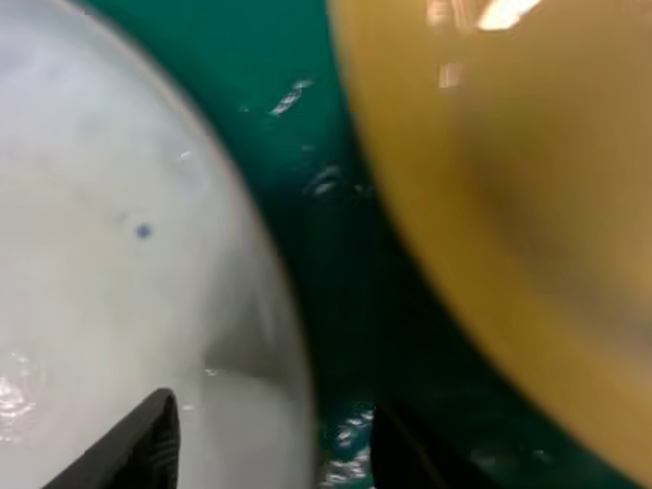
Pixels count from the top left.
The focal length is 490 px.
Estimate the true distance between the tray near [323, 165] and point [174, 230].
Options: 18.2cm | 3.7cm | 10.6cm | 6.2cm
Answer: 3.7cm
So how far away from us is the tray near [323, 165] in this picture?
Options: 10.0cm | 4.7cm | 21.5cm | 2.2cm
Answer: 10.0cm
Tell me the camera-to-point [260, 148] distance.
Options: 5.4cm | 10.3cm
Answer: 10.3cm
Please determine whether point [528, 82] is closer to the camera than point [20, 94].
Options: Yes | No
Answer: Yes
